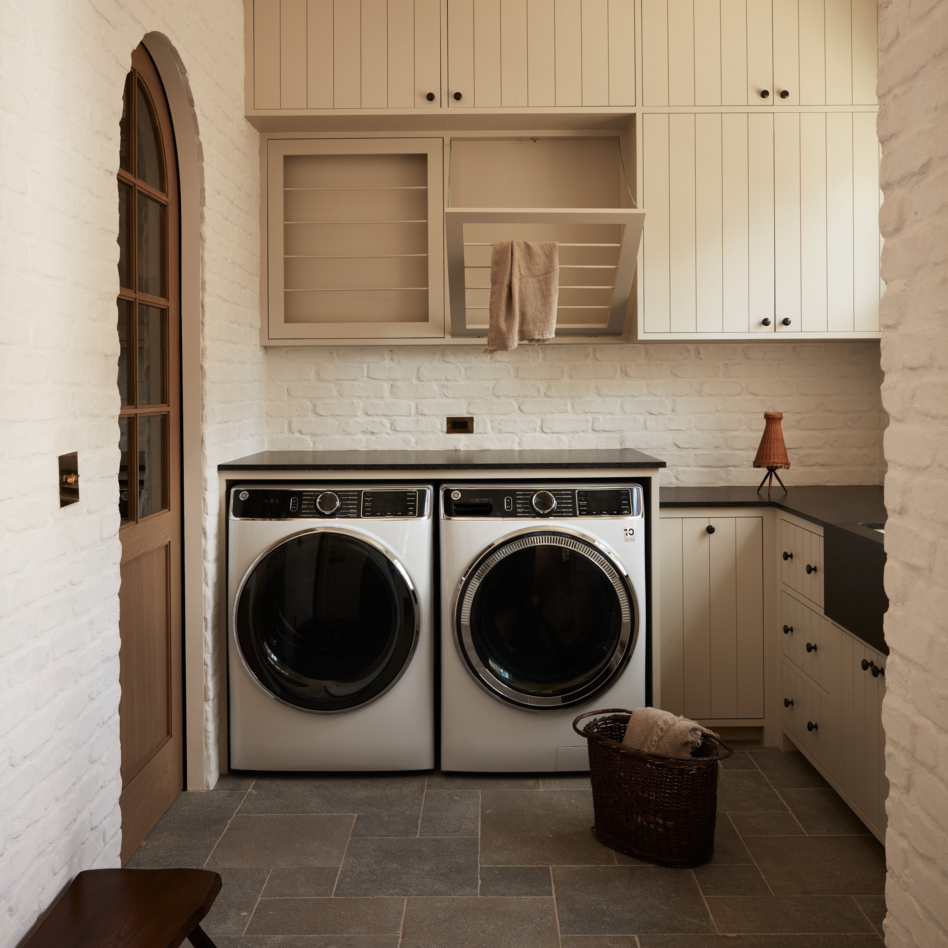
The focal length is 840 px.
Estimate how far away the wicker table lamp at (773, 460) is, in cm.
299.8
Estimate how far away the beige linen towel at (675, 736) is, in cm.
214.5
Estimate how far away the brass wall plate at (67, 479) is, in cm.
161.6
